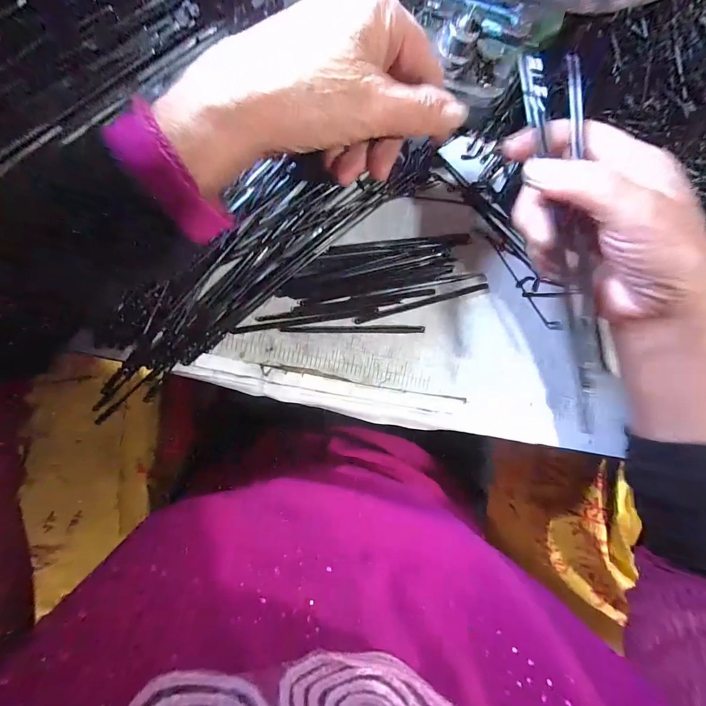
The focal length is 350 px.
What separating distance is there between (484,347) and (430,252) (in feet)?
0.261

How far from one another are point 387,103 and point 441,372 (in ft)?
0.540

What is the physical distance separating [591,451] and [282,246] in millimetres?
275

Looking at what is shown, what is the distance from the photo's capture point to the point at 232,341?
9.13 inches

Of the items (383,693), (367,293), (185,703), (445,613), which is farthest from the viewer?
(367,293)

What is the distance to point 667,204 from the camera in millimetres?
159

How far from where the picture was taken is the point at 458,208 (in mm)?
248

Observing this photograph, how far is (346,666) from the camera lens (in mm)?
154

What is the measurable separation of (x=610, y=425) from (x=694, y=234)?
0.479ft

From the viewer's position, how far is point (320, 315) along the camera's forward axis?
24.0cm

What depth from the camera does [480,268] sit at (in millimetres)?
250

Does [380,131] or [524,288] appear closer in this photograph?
[380,131]

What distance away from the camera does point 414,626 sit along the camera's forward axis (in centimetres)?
18.1

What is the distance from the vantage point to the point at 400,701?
0.148 meters

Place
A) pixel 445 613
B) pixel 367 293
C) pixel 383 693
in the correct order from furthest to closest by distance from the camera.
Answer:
pixel 367 293, pixel 445 613, pixel 383 693

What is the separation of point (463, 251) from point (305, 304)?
11.8 cm

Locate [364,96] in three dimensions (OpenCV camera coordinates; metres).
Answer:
(0.005, -0.109, 0.148)

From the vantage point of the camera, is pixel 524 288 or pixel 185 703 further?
pixel 524 288

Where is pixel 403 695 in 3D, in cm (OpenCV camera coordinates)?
(2.2, 14.8, 14.9)

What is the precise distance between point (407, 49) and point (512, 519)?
0.723 meters

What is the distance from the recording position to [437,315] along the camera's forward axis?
0.809 ft

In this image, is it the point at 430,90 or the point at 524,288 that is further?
the point at 524,288

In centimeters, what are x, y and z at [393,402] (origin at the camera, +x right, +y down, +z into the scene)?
(2.9, 3.5, 24.5)
